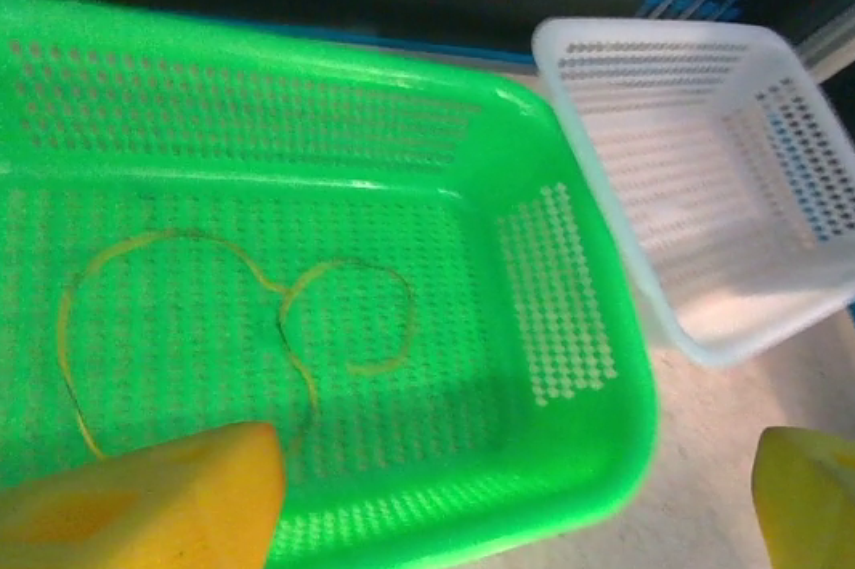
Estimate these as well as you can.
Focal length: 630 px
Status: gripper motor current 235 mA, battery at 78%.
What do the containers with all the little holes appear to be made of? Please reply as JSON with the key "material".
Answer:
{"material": "plastic"}
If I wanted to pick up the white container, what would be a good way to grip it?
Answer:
Gently, by its rim.
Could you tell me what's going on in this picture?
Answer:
Two yellow gripper fingers are near a green perforated basket with a thin, looping yellowish strand in it, and a smaller white basket sits beside it on a pale surface.
Camera view: the green basket @ (619,375) left or right of the gripper?
Answer:
right
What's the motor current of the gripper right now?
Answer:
The gripper motor current is 235 mA.
